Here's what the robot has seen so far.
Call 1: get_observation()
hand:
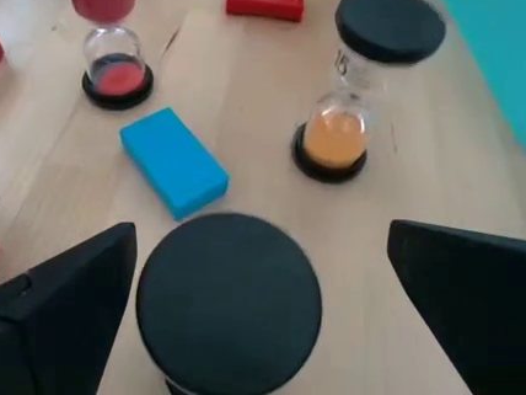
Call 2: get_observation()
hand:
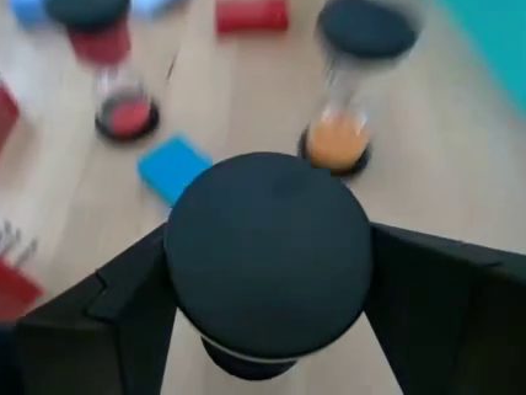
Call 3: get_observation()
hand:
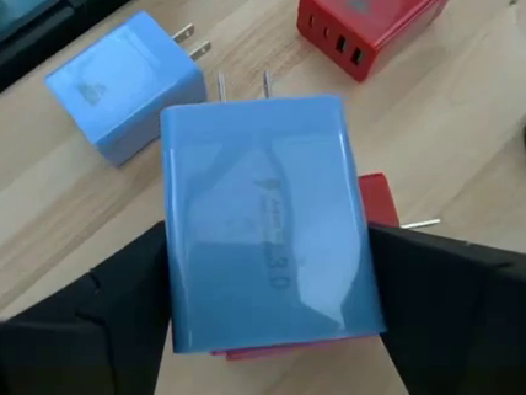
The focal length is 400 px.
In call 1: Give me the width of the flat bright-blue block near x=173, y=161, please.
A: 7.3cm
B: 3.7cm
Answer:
B: 3.7cm
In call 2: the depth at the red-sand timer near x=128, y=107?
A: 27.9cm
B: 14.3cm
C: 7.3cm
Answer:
A: 27.9cm
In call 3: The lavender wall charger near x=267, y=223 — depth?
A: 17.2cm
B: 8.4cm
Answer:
B: 8.4cm
